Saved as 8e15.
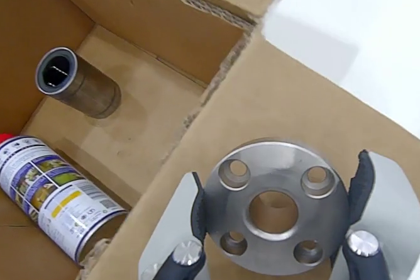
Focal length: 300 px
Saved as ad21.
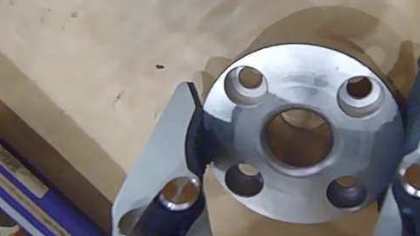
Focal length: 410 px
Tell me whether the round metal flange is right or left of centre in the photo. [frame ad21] Right
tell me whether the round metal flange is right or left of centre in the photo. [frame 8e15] Right
